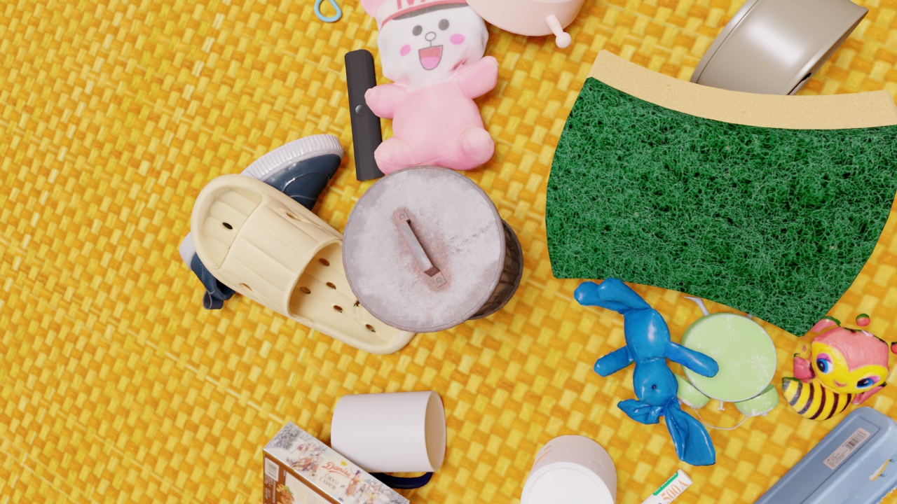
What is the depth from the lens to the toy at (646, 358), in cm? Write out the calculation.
Edges: (581, 283), (713, 463)
Physical span across the line of sight ~ 20.1 cm
Apparent span = sqrt((713 - 581)**2 + (463 - 283)**2) = 223 px
Focal length ~ 640 px
Depth = focal length * physical span / apparent span = 640 * 20.1 / 223 = 57.7 cm
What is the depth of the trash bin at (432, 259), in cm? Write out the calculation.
Edges: (342, 251), (522, 251)
Physical span across the line of sight ~ 16.2 cm
Apparent span = 522 - 342 = 180 px
Depth = focal length * physical span / apparent span = 640 * 16.2 / 180 = 57.6 cm
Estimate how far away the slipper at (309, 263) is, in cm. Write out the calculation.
Edges: (194, 201), (412, 338)
Physical span across the line of sight ~ 25.6 cm
Apparent span = sqrt((412 - 194)**2 + (338 - 201)**2) = 257 px
Depth = focal length * physical span / apparent span = 640 * 25.6 / 257 = 63.8 cm
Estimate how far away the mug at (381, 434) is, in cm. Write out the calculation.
Edges: (329, 440), (445, 440)
Physical span across the line of sight ~ 11.9 cm
Apparent span = 445 - 329 = 116 px
Depth = focal length * physical span / apparent span = 640 * 11.9 / 116 = 65.7 cm
